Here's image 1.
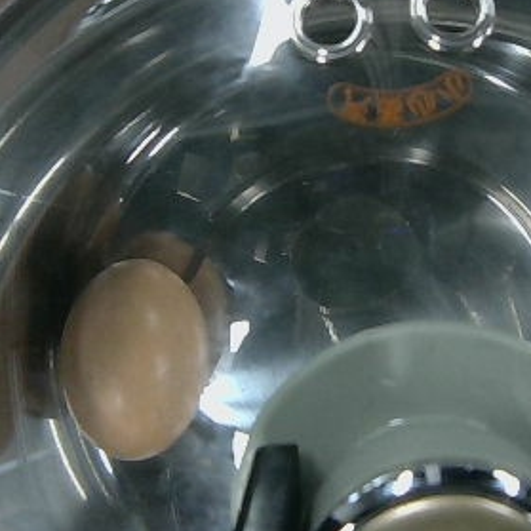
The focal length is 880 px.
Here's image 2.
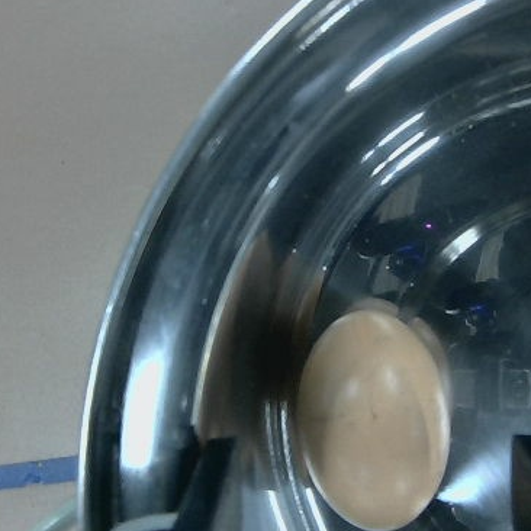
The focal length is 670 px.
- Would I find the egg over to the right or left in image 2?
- Right
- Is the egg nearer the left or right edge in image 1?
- Left
